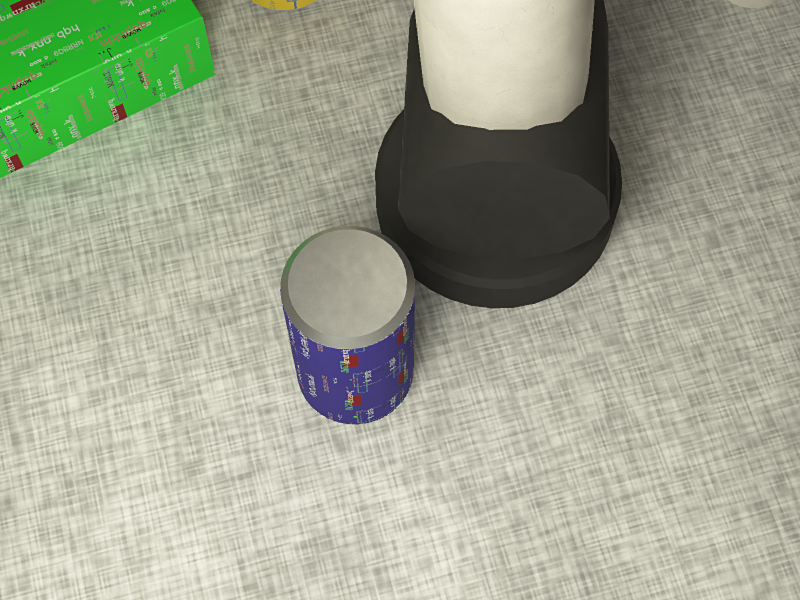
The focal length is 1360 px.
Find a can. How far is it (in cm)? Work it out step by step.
Location: (350, 323)
Opposite edges: (286, 325), (414, 325)
Size in pixels = 414 − 286 = 128 px
Physical size ≈ 6.4 cm
Distance = focal length × physical size ÷ size in pixels = 1360 × 6.4 ÷ 128 = 68.0 cm
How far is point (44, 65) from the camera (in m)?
0.784
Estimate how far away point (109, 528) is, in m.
0.737
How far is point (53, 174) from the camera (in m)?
0.826
